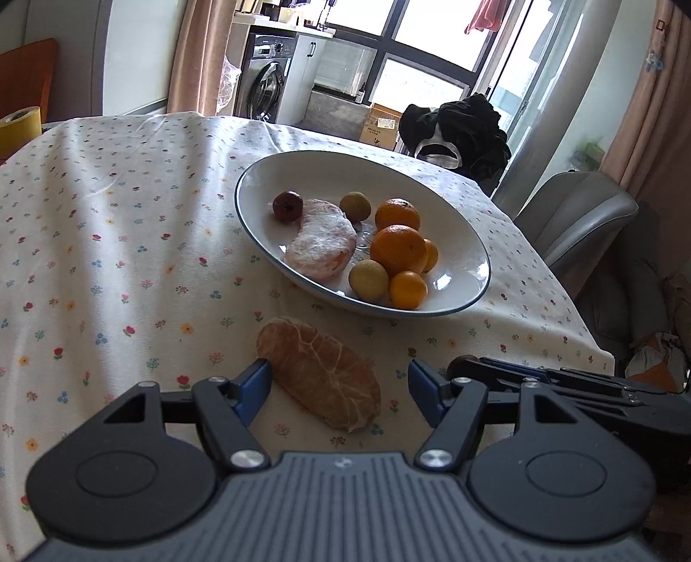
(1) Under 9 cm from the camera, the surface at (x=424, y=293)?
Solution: no
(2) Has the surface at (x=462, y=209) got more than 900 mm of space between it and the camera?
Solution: no
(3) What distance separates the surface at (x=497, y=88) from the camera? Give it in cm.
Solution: 167.3 cm
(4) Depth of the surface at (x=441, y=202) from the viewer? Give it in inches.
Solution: 11.9 in
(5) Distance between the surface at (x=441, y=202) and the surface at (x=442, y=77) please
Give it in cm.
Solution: 265.3 cm
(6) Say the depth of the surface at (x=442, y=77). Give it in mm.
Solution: 2196 mm
